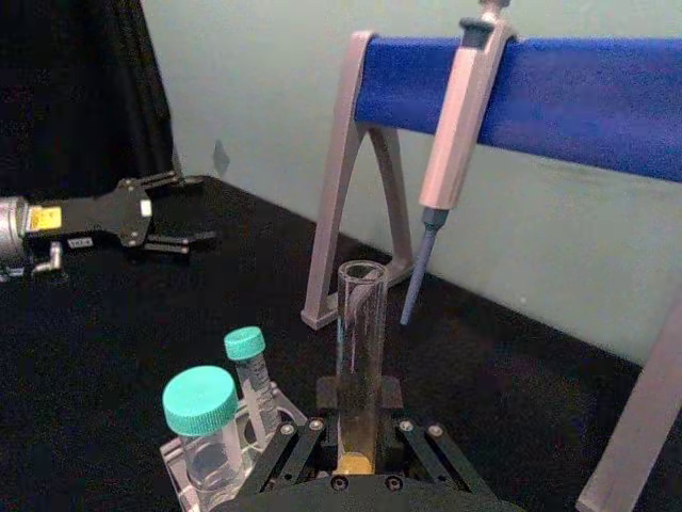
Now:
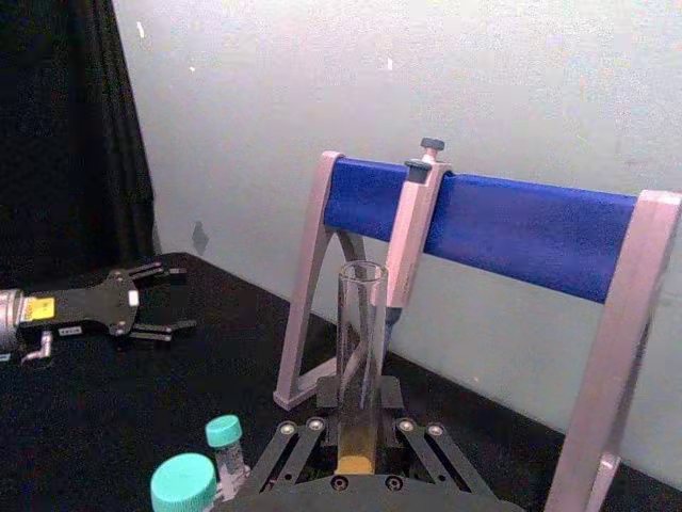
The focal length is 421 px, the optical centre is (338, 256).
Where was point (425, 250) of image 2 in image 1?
[480, 139]
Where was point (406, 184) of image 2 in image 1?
[460, 51]
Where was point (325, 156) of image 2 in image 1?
[356, 37]
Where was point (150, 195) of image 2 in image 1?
[167, 114]
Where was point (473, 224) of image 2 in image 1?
[544, 101]
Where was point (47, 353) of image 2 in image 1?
[57, 265]
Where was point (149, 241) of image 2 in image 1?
[168, 162]
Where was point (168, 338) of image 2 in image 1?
[185, 250]
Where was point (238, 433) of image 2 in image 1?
[261, 346]
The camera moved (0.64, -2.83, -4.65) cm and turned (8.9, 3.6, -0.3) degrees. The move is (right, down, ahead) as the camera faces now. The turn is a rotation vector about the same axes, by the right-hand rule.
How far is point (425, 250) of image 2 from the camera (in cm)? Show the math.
In image 1: (480, 139)
Lens distortion: small
With the camera's turn undone = (480, 139) rotated by (-8.9, -3.6, 0.3) degrees = (448, 209)
Parallax in y = 209 − 250 = -41 px
Pixels from centre = 209 − 256 = -47 px
Depth = (focal length × move down − pixels from centre × move ahead) ÷ parallax = (421 × (-2.83) − (-47) × (-4.65)) ÷ (-41) = (-1191.43 − 218.55) ÷ (-41) = -1409.98 ÷ (-41) = 34.4 cm
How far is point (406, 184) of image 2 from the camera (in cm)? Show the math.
In image 1: (460, 51)
Lens distortion: small
With the camera's turn undone = (460, 51) rotated by (-8.9, -3.6, 0.3) degrees = (426, 130)
Parallax in y = 130 − 184 = -54 px
Pixels from centre = 130 − 256 = -126 px
Depth = (focal length × move down − pixels from centre × move ahead) ÷ parallax = (421 × (-2.83) − (-126) × (-4.65)) ÷ (-54) = (-1191.43 − 585.9) ÷ (-54) = -1777.33 ÷ (-54) = 32.9 cm
